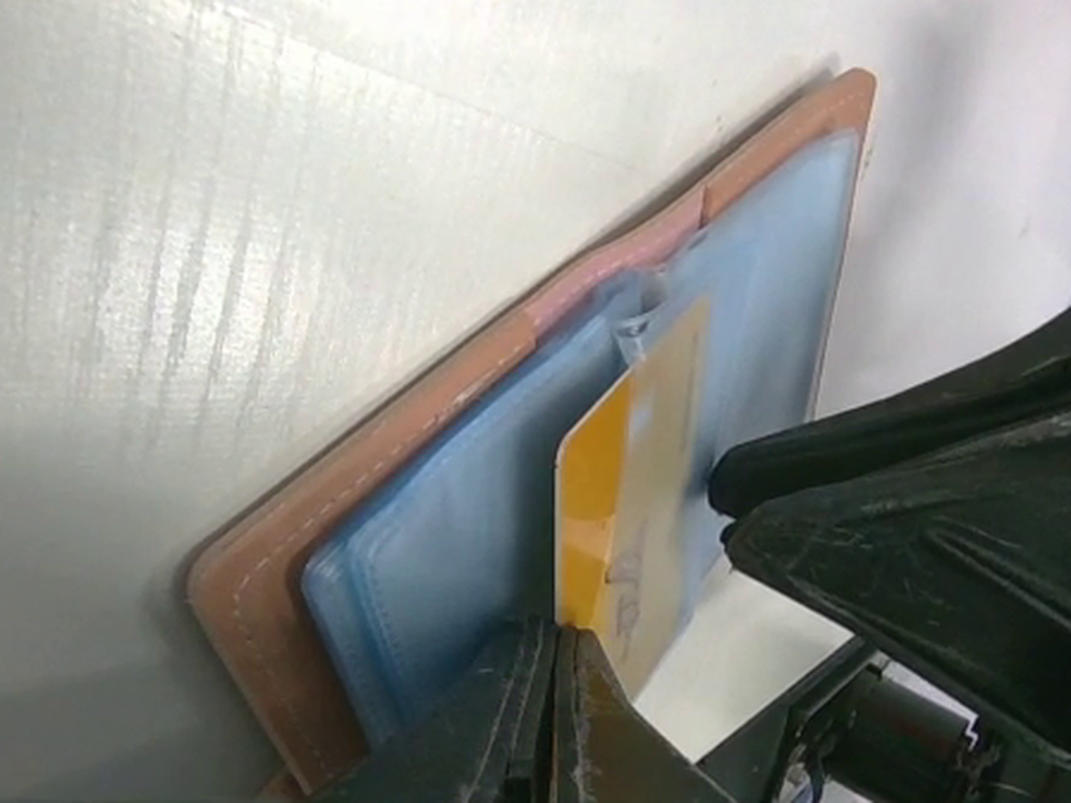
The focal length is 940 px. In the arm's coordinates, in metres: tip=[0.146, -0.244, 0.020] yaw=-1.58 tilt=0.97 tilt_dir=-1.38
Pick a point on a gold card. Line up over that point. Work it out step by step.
Gold card: at (627, 460)
Where the gripper would land: (495, 602)
Offset right in the picture ≈ 0.025 m
Offset up in the picture ≈ 0.018 m
Picture right, in the arm's axes = (cos(yaw), sin(yaw)) = (cos(-1.58), sin(-1.58)) = (-0.009, -1.000)
Picture up, in the arm's axes = (-sin(yaw), cos(yaw)) = (1.000, -0.009)
Move = offset right · picture right + offset up · picture up = 0.025 · (-0.009, -1.000) + 0.018 · (1.000, -0.009) = (0.018, -0.025) m
Goal = tip + move = (0.146, -0.244) + (0.018, -0.025) = (0.164, -0.269) m
Distance to move = √(0.018² + (-0.025)²) = 0.031 m
Lined up before moving (within 0.02 m)? 0.031 ≥ 0.02, so no
